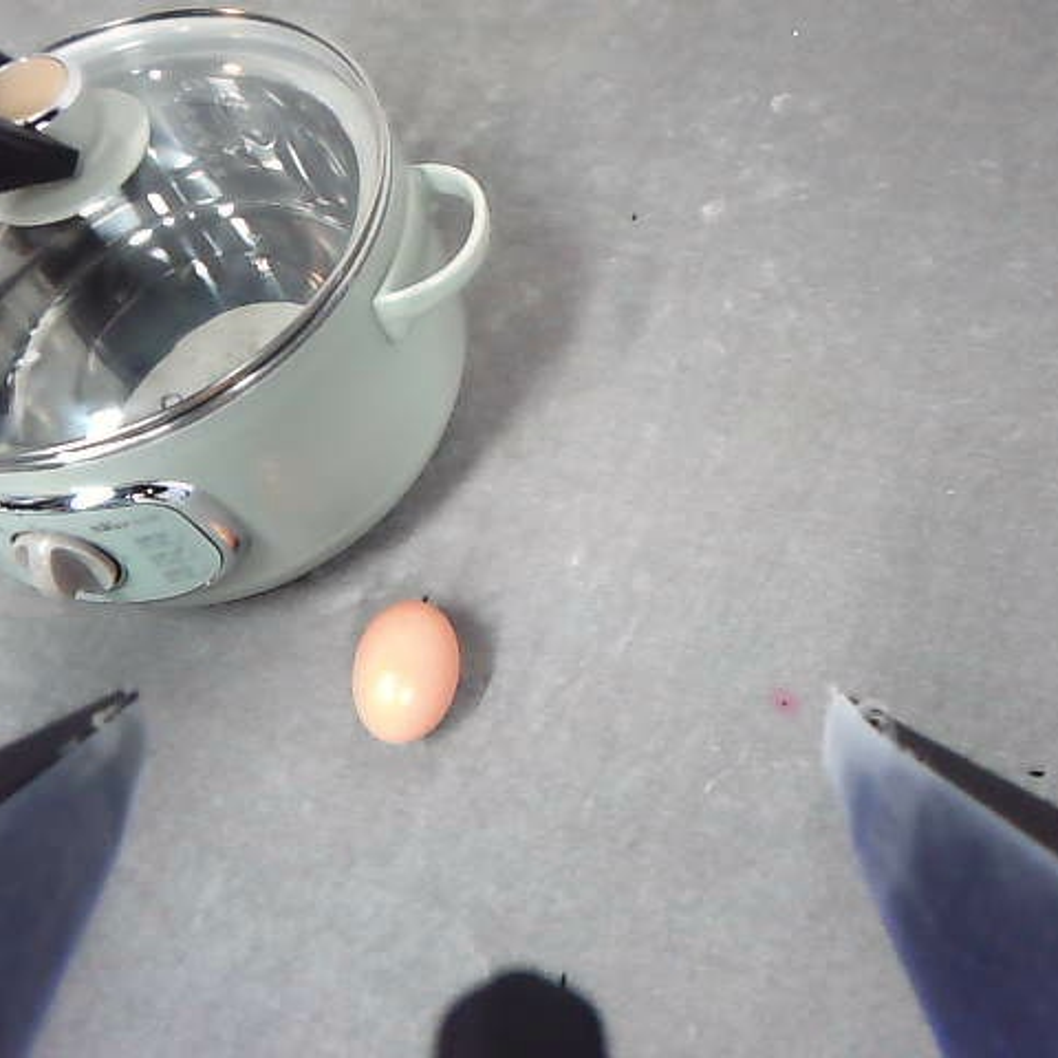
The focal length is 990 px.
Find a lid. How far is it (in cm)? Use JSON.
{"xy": [208, 245], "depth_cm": 48.1}
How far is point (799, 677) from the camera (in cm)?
39.0
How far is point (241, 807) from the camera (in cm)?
40.9
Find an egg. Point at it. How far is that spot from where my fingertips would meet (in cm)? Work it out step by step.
Where the fingertips would meet: pixel (508, 717), depth ≈ 13.4 cm
Egg: pixel (406, 673), depth ≈ 38.5 cm
Ahead = object depth − fingertip depth = 38.5 − 13.4 = 25.1 cm
Right of the fingertips ≈ -4.0 cm
Down from the fingertips ≈ 3.1 cm
Distance = √(ahead² + right² + down²) = √(25.1² + (-4.0)² + 3.1²) = 25.6 cm
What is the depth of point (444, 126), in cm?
58.0
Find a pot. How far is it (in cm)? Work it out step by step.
Pixel: (340, 430)
Edges: (65, 186), (367, 530)
Span in the image = √((367 − 65)² + (530 − 186)²) = 458 px
Physical span ≈ 17.1 cm
Distance = focal length × physical span / span in the image = 990 × 17.1 / 458 = 37.0 cm
